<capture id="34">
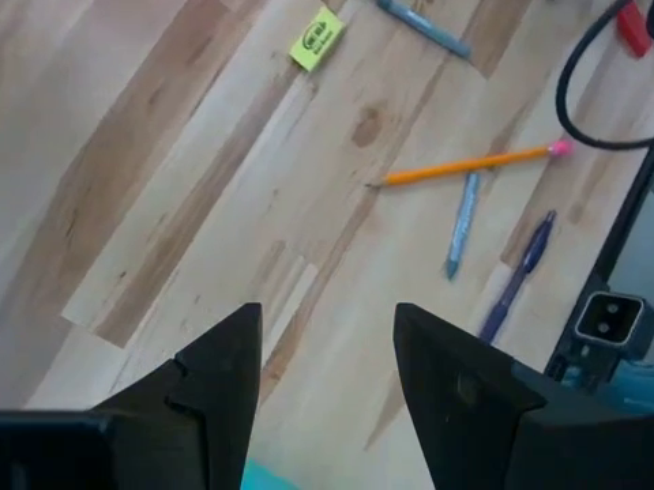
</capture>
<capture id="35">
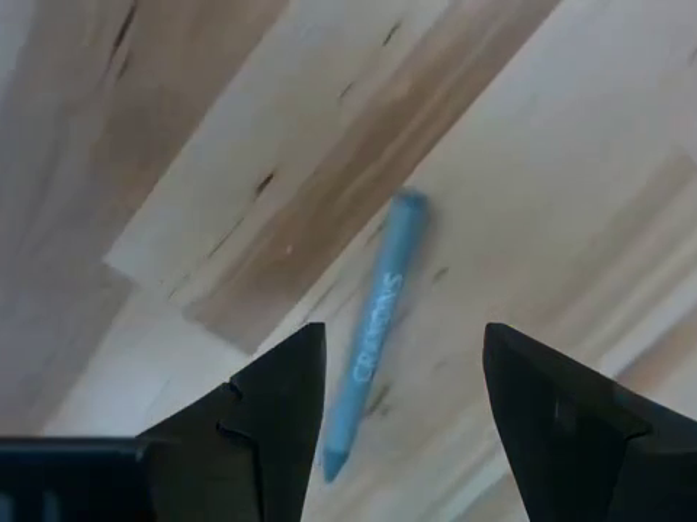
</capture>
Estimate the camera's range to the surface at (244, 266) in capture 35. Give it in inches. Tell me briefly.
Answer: It's 4.6 inches away.
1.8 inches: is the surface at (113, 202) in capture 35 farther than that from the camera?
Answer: yes
